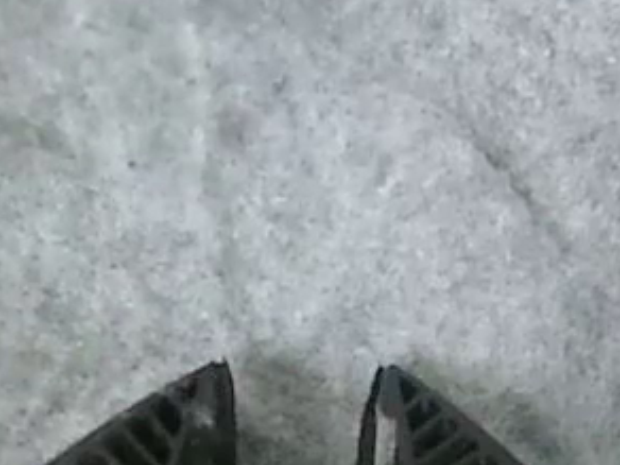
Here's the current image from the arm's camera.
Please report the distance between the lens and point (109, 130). I'd say 5.0in.
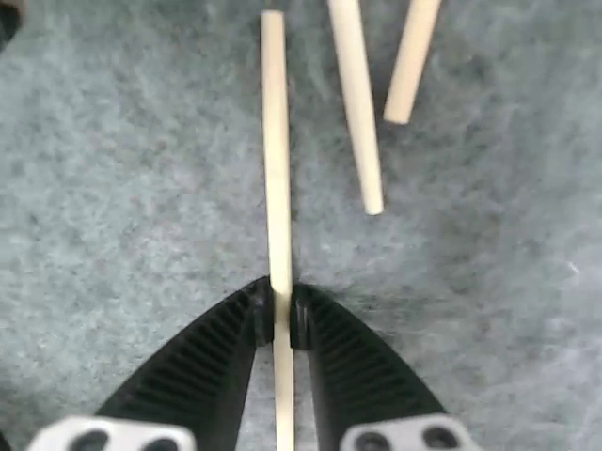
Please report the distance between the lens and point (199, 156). I'd say 3.9in.
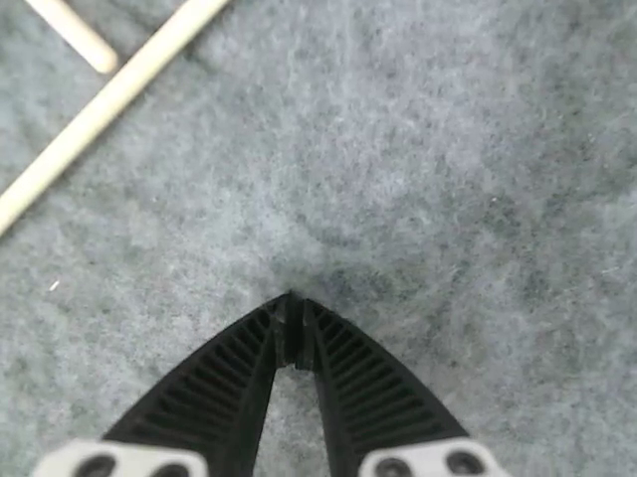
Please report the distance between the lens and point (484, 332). I'd say 4.8in.
